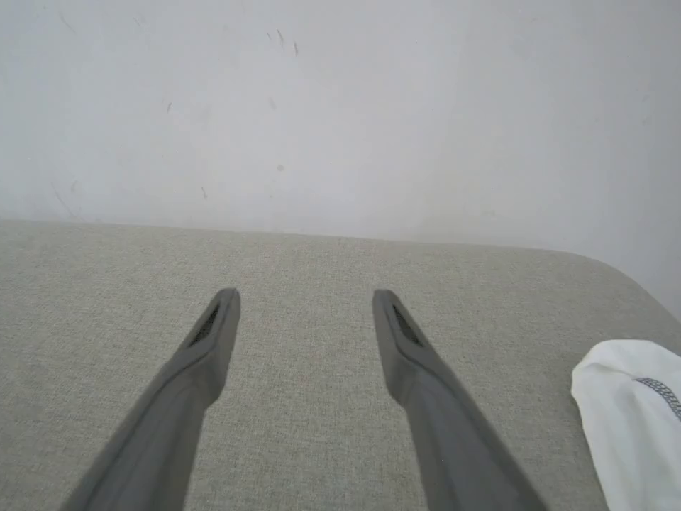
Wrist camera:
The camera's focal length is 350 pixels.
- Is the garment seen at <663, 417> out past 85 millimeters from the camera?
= yes
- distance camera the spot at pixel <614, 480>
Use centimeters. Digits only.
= 19.5
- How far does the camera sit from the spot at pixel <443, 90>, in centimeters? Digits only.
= 45.0
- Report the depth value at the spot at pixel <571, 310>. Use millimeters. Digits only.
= 341
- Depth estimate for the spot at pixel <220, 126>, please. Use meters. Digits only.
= 0.481
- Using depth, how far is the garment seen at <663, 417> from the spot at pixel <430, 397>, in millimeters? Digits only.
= 192
